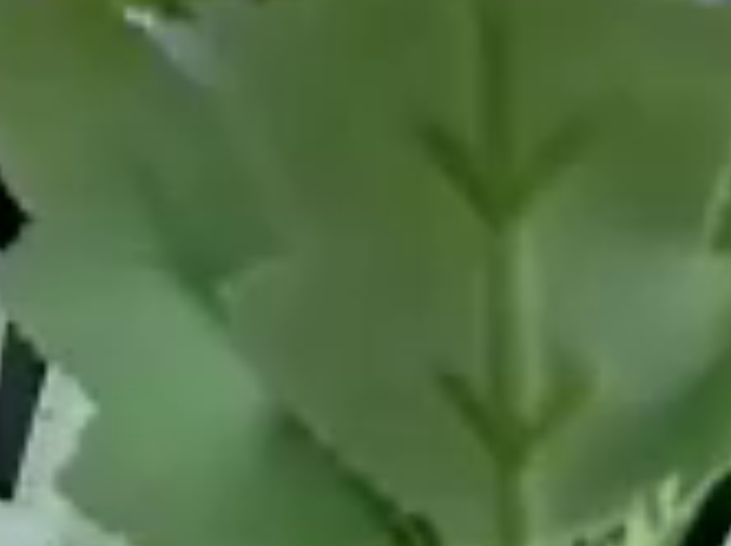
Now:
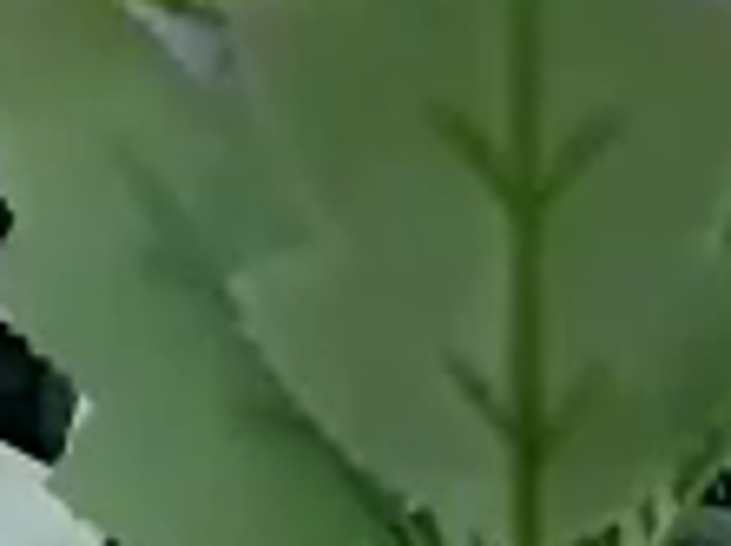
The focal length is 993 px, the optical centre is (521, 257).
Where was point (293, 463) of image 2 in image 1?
moved
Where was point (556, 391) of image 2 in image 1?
moved
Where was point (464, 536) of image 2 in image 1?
moved
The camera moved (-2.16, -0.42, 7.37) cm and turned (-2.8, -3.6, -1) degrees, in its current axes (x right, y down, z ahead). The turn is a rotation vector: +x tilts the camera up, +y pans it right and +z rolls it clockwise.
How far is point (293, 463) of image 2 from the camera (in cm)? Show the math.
In image 1: it moved, so can't triangulate
Depth by eye ≈ 10.3 cm
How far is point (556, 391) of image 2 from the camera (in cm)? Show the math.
In image 1: it moved, so can't triangulate
Depth by eye ≈ 9.7 cm
